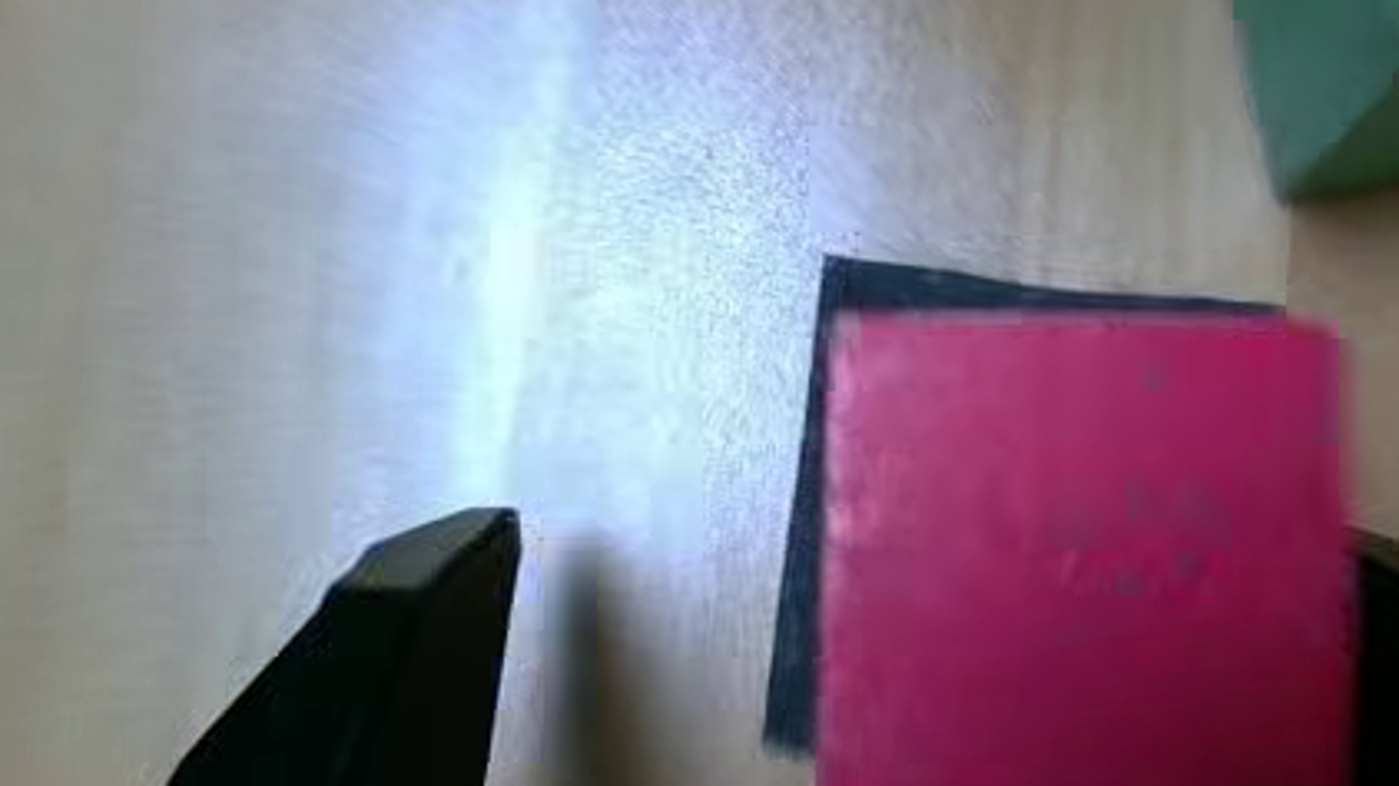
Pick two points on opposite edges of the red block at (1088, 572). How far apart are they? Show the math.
True span ≈ 4.2 cm
Endpoints: (823, 572), (1354, 572)
Apparent span = 1354 − 823 = 531 px
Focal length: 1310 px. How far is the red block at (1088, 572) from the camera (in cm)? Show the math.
Depth = focal length × true span ÷ apparent span = 1310 × 4.2 ÷ 531 = 10.4 cm
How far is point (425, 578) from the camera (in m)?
0.107
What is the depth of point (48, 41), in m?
0.158
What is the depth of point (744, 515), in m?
0.149
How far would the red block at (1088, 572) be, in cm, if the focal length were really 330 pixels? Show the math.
Depth = focal length × true span ÷ apparent span = 330 × 4.2 ÷ 531 = 2.6 cm
